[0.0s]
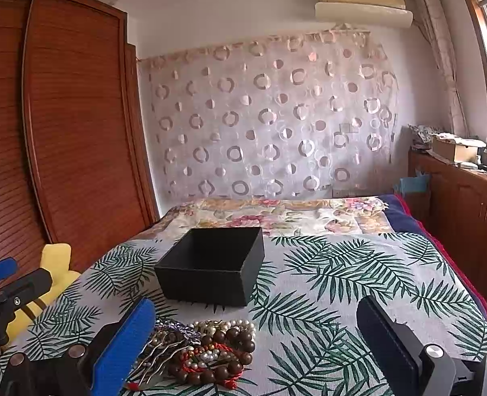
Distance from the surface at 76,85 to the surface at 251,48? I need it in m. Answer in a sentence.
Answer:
That's roughly 1.55 meters.
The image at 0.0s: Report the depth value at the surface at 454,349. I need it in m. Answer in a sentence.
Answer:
It's roughly 0.15 meters from the lens.
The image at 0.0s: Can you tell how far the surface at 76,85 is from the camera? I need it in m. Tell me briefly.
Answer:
0.90 meters from the camera.
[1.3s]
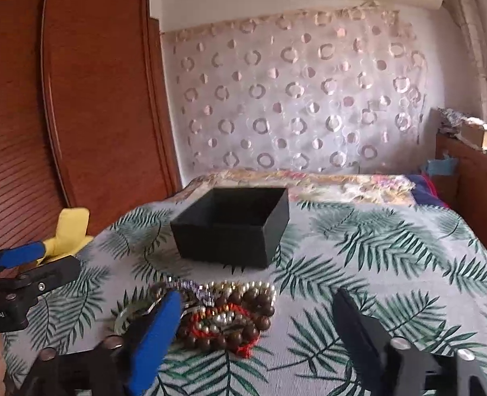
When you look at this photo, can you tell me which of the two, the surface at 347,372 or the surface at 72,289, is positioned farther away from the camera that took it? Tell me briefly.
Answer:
The surface at 72,289, I'd say.
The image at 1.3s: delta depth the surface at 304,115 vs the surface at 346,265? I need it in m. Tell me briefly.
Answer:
Close to 1.76 meters.
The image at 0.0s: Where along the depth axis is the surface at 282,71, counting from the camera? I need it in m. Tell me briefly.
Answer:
1.95 meters.
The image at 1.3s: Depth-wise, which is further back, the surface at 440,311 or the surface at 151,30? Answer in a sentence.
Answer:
That's the surface at 151,30.
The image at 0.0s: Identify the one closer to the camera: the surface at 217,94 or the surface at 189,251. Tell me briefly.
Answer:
The surface at 189,251, I think.
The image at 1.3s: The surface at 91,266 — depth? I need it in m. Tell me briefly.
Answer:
Maybe 0.34 meters.
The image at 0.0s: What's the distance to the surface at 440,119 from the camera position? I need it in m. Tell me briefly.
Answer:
1.63 meters, roughly.
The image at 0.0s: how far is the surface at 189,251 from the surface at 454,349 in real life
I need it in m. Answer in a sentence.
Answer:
I'd say 0.41 meters.
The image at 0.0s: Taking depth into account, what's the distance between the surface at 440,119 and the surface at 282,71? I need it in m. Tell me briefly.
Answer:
1.49 meters or so.
